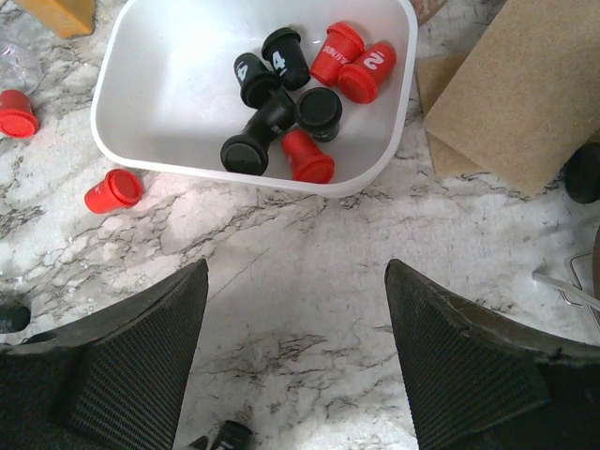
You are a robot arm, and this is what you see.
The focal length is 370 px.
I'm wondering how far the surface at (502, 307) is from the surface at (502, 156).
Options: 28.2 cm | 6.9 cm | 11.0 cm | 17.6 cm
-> 11.0 cm
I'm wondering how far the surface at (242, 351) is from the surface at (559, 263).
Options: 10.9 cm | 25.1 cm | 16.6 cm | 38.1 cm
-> 25.1 cm
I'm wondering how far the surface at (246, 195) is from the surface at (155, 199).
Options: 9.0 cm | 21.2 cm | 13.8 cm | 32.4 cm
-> 9.0 cm
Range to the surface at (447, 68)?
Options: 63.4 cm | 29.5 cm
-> 29.5 cm
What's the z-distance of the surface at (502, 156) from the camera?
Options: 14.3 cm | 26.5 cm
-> 26.5 cm
